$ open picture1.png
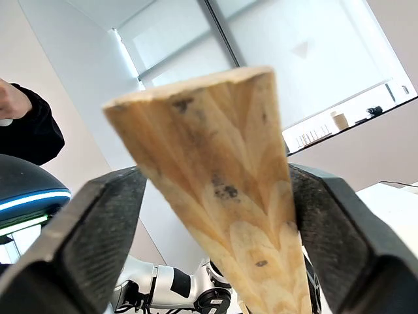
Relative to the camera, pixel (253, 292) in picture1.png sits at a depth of 91 mm.
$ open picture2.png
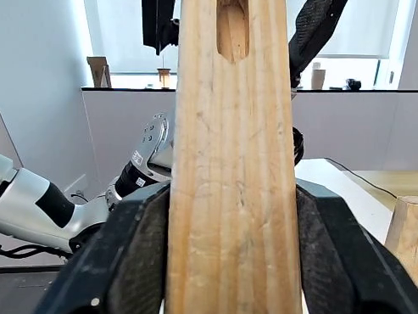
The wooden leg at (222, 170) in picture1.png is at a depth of 64 mm.
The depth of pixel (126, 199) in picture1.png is 76 mm.
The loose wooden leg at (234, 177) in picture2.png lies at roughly 80 mm from the camera.
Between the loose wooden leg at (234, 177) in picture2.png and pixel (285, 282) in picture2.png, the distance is 34 mm.
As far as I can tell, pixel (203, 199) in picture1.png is 68 mm from the camera.
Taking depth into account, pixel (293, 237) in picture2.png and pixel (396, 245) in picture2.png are 211 mm apart.
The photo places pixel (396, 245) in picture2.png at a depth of 217 mm.
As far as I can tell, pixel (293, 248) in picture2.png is 73 mm from the camera.
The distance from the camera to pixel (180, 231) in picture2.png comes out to 76 mm.
